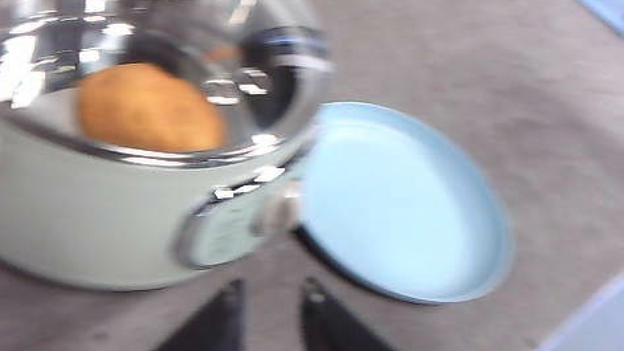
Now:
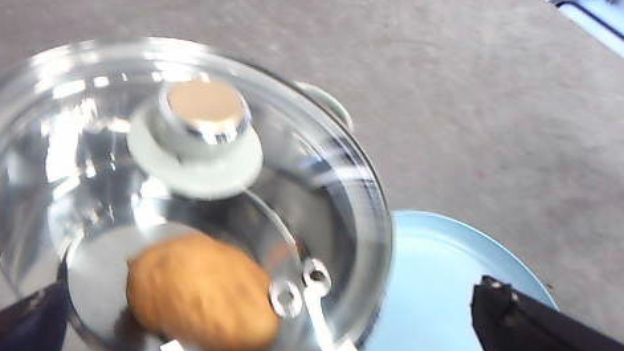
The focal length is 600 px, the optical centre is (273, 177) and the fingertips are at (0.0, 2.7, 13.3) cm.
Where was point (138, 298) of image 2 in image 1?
[83, 113]
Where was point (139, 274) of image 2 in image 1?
[86, 91]
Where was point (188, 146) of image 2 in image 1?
out of view
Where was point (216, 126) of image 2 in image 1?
out of view
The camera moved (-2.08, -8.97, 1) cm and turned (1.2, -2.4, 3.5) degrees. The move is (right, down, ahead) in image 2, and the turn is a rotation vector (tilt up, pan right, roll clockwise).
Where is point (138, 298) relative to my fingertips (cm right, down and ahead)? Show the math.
Same point in image 1: (83, 113)
Lens distortion: small
With the camera's turn undone = (83, 113) rotated by (-1.2, 2.4, -3.5) degrees = (108, 137)
Shift in y = 137 − 298 = -161 px
Pixels from centre = 137 − 177 = -40 px
Depth = (focal length × move down − pixels from centre × move ahead) ÷ shift = (600 × (-8.97) − (-40) × 1) ÷ (-161) = (-5382 − (-40)) ÷ (-161) = -5342 ÷ (-161) = 33.2 cm
Right of the camera = (x − centre x) × depth ÷ focal length = (138 − 273) × 33.2 ÷ 600 = -7.5 cm
Down from the camera = (y − centre y) × depth ÷ focal length = (298 − 177) × 33.2 ÷ 600 = 6.7 cm
Offset = (right, down, depth) − fingertips = (-7.5, 6.7, 33.2) − (0.0, 2.7, 13.3) = (-7.5, 4.0, 19.9) cm
If I closed now, would that point be between the fingertips? no
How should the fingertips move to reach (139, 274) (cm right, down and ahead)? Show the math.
Same point in image 1: (86, 91)
Lens distortion: small
With the camera's turn undone = (86, 91) rotated by (-1.2, 2.4, -3.5) degrees = (109, 115)
Shift in y = 115 − 274 = -159 px
Pixels from centre = 115 − 177 = -62 px
Depth = (focal length × move down − pixels from centre × move ahead) ÷ shift = (600 × (-8.97) − (-62) × 1) ÷ (-159) = (-5382 − (-62)) ÷ (-159) = -5320 ÷ (-159) = 33.5 cm
Right of the camera = (x − centre x) × depth ÷ focal length = (139 − 273) × 33.5 ÷ 600 = -7.5 cm
Down from the camera = (y − centre y) × depth ÷ focal length = (274 − 177) × 33.5 ÷ 600 = 5.4 cm
Offset = (right, down, depth) − fingertips = (-7.5, 5.4, 33.5) − (0.0, 2.7, 13.3) = (-7.5, 2.7, 20.2) cm
If I closed now, would that point be between the fingertips? no
